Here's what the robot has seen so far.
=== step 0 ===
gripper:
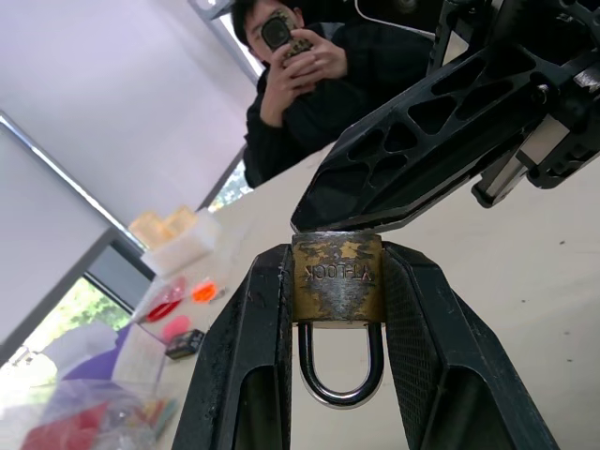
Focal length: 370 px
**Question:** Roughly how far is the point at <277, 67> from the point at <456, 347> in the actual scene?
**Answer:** 75.9cm

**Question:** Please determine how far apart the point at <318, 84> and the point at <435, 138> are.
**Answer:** 75.9cm

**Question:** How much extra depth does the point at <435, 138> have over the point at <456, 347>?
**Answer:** 3.0cm

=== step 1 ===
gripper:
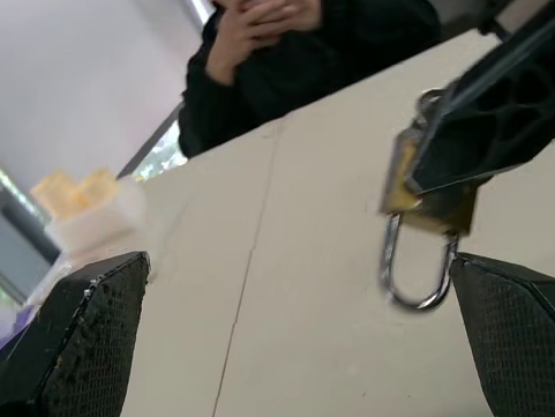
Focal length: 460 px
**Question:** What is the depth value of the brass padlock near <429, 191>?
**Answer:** 12.3cm

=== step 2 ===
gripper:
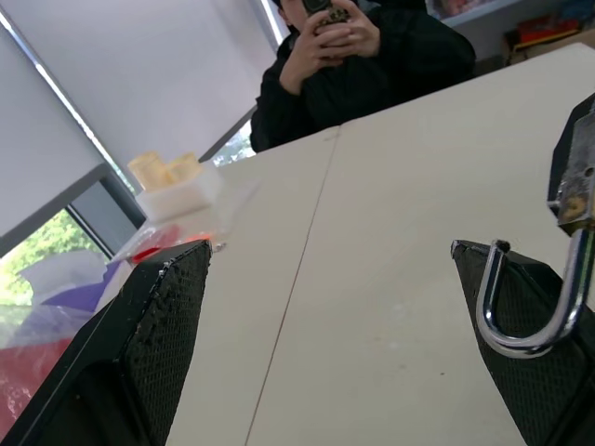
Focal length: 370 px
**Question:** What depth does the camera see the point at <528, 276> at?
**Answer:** 6.9cm

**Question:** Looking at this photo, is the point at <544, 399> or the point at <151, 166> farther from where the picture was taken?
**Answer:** the point at <151, 166>

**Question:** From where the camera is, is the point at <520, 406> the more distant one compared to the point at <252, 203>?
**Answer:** no

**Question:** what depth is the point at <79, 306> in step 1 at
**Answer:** 6.7cm

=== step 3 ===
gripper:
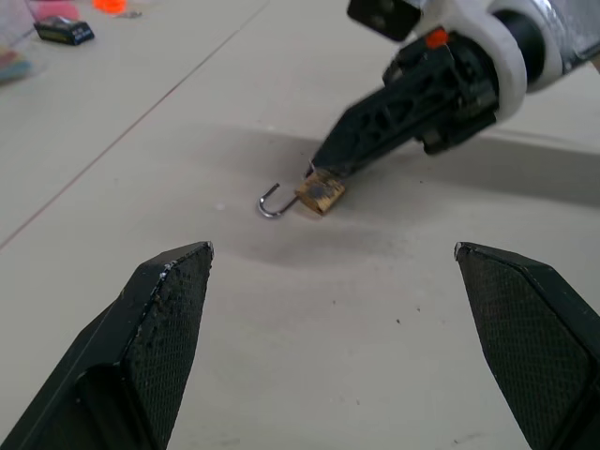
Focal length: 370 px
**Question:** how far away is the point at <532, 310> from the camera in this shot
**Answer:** 6.9cm

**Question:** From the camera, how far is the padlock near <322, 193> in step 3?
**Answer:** 21.9cm

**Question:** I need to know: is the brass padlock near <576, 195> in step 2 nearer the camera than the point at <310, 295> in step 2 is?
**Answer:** yes

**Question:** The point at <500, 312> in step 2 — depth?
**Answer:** 7.6cm

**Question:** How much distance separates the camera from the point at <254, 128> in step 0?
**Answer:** 87.4cm

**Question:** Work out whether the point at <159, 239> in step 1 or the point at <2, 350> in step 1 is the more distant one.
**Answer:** the point at <159, 239> in step 1

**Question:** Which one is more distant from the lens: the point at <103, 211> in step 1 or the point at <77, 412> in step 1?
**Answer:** the point at <103, 211> in step 1

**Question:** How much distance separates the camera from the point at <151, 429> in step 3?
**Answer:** 6.3cm

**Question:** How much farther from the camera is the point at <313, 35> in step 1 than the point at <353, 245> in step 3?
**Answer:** 62.6cm

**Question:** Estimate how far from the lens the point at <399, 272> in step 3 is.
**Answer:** 18.3cm

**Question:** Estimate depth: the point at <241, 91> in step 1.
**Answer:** 85.6cm

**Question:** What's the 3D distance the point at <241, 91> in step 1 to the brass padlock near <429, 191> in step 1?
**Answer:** 77.0cm

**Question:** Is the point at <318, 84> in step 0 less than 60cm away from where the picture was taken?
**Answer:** no

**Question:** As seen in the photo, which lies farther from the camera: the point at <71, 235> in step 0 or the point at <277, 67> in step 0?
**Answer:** the point at <71, 235> in step 0

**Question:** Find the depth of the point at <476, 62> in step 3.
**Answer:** 15.7cm

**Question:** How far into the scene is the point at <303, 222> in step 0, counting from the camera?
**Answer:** 10.8cm

